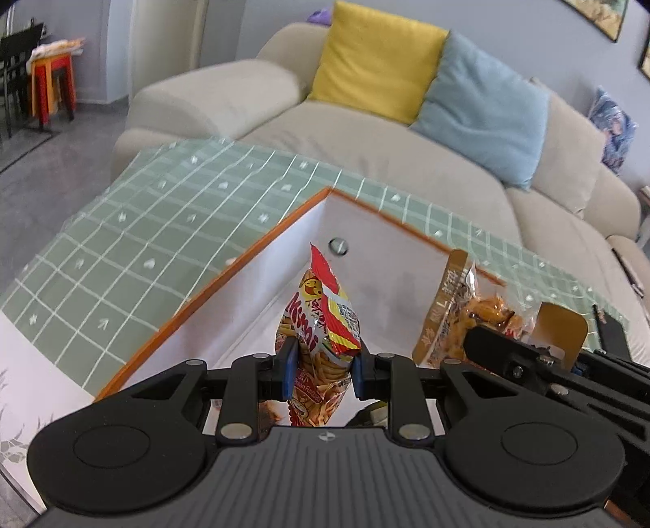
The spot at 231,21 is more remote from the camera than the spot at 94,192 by 77.5 centimeters.
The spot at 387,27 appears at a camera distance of 73.6 centimeters.
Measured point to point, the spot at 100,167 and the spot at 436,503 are 163.2 centimeters apart.
